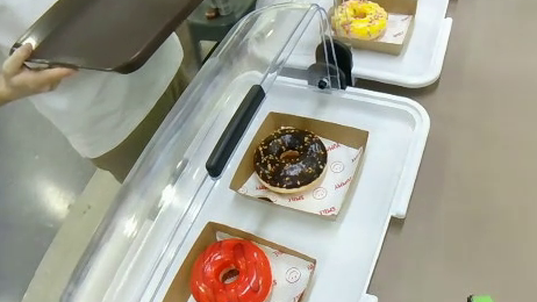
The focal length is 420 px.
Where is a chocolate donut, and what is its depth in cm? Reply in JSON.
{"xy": [292, 157], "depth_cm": 52.5}
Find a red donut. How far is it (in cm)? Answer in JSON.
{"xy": [233, 274], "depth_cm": 45.4}
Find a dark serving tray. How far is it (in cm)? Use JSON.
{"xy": [113, 19], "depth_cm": 50.2}
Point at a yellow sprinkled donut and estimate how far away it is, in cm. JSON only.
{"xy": [362, 19], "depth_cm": 65.7}
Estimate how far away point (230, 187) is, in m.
0.52
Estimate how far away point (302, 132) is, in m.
0.55
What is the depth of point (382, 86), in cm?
61.1
